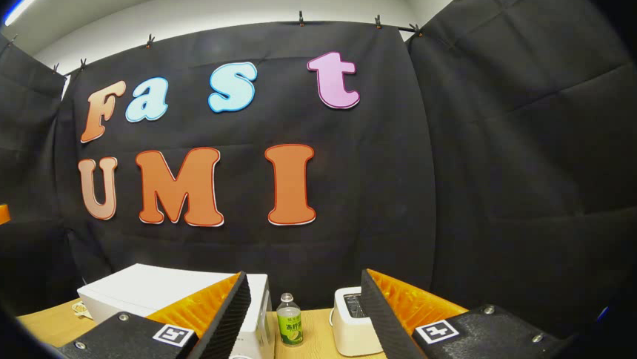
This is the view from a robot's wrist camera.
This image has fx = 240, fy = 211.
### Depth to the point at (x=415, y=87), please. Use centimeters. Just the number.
86.1

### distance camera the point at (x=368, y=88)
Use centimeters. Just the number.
84.9

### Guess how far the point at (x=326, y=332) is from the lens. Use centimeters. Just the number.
57.0

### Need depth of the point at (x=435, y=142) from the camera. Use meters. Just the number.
0.877

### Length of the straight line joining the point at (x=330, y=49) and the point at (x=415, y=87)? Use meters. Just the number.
0.395

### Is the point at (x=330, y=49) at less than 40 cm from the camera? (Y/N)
N

